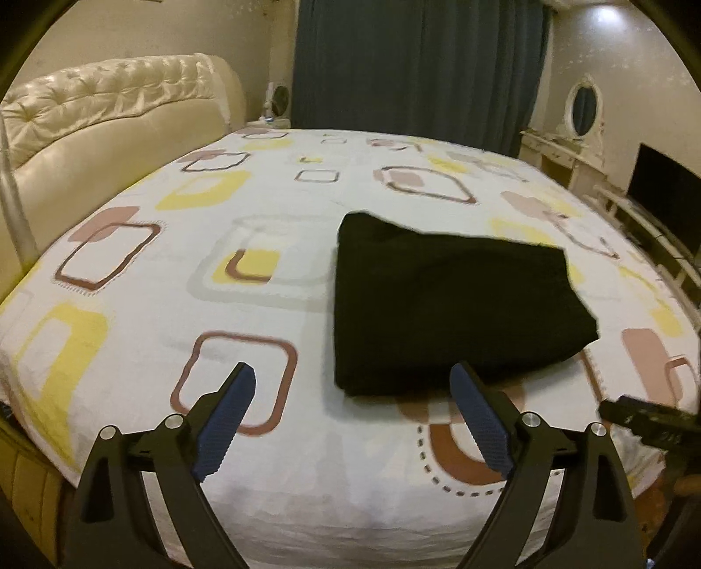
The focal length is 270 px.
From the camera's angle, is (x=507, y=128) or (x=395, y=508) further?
(x=507, y=128)

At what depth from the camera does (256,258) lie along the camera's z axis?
366 millimetres

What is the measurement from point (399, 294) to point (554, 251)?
0.904 ft

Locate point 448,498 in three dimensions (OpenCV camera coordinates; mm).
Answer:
(73, 158, 152)

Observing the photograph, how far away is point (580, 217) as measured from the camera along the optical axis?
2.394 ft

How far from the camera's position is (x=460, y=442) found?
188 mm

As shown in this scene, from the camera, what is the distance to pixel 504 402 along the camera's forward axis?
7.7 cm

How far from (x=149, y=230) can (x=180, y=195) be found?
17.6cm

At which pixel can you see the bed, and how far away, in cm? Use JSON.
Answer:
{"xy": [175, 263], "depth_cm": 34.5}

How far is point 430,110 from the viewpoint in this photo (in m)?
2.31

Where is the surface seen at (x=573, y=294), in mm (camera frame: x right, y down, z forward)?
(296, 4, 274)

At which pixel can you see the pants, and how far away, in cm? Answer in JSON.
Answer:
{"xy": [451, 307], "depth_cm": 25.2}

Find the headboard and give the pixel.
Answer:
(110, 114)

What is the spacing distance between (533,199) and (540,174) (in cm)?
80.9

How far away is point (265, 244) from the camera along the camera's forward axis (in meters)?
0.40

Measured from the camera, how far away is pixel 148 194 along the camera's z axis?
0.56m

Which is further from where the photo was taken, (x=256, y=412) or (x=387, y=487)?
(x=256, y=412)

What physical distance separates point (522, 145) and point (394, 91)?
5.032 feet

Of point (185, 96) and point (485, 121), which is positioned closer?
point (185, 96)

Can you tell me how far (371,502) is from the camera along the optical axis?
15.3cm
